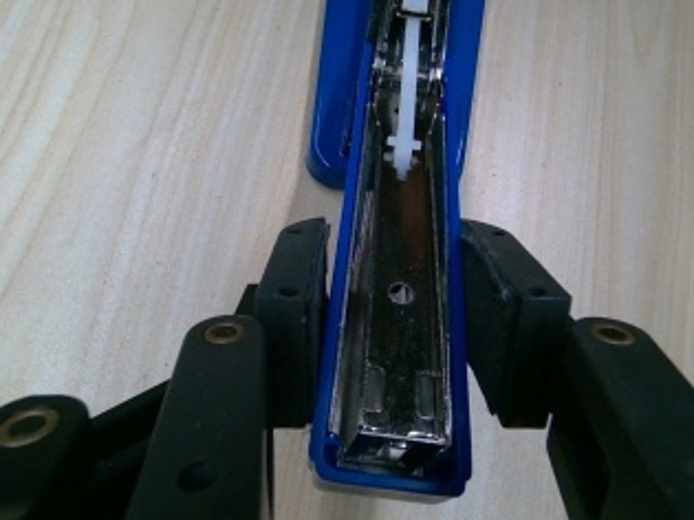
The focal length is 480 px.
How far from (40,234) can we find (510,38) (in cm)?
17.2

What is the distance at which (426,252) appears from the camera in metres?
0.09

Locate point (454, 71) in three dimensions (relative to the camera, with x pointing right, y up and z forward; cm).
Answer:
(3.6, 6.2, 15.6)

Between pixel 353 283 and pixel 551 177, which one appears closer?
pixel 353 283

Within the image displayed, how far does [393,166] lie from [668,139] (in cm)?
13.2

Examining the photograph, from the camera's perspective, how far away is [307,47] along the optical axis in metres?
0.17

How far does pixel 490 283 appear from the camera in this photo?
7.7cm

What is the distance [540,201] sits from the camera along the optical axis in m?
0.16

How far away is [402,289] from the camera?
0.271ft

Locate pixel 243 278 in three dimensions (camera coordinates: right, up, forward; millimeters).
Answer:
(-31, -6, 143)

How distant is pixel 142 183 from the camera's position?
0.15 meters

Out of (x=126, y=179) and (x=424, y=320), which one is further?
(x=126, y=179)

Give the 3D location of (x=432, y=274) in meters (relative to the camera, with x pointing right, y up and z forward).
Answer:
(0.015, -0.003, 0.085)

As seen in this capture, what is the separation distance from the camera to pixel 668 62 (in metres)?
0.18

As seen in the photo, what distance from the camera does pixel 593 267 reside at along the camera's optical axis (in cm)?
15.3

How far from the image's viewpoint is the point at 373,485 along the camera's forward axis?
75 mm

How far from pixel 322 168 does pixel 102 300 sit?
0.07m

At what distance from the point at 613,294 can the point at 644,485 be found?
11.8 centimetres

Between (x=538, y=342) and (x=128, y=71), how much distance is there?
0.15 m

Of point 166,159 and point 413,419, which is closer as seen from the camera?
point 413,419

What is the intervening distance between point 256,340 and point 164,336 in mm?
79
